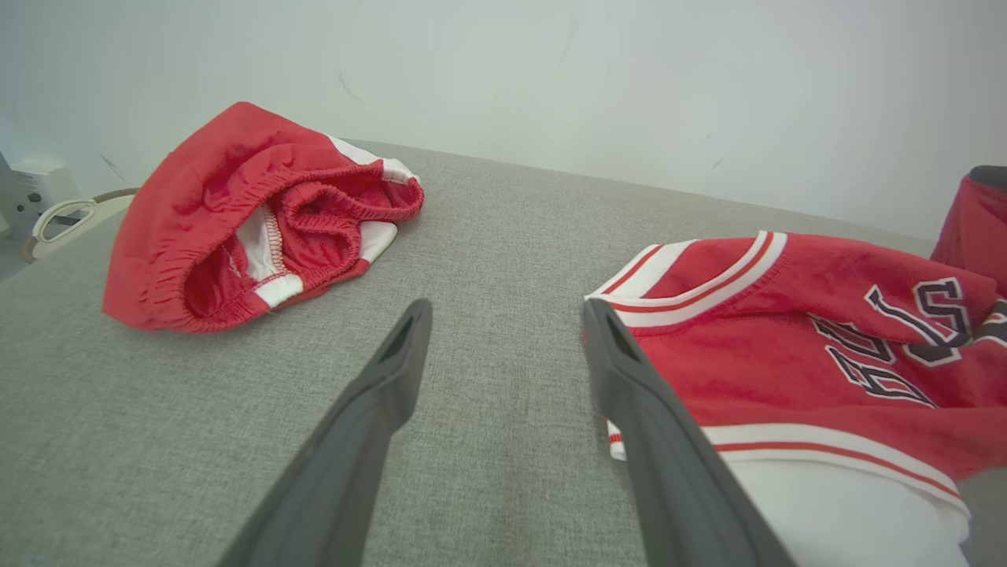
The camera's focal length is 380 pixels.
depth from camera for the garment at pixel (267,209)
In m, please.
Roughly 0.199 m from the viewpoint.
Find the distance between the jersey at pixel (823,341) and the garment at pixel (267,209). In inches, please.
Estimated: 12.1 in.
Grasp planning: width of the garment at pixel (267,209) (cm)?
That'd be about 10.8 cm.
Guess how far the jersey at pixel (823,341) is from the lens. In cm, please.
I'd estimate 20.4 cm.
